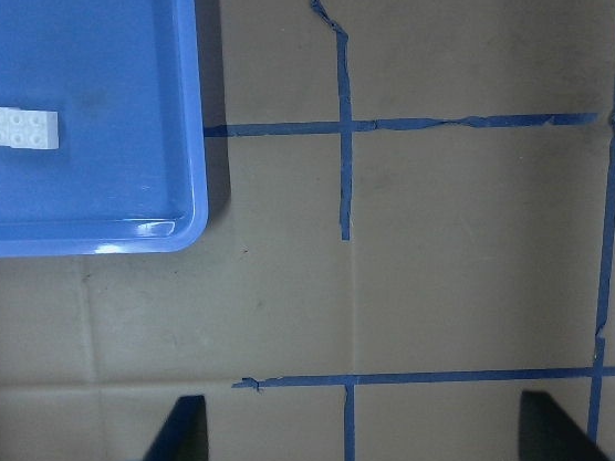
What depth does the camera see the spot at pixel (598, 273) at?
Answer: 18.5 inches
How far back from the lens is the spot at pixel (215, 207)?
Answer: 18.3 inches
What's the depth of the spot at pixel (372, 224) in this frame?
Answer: 18.3 inches
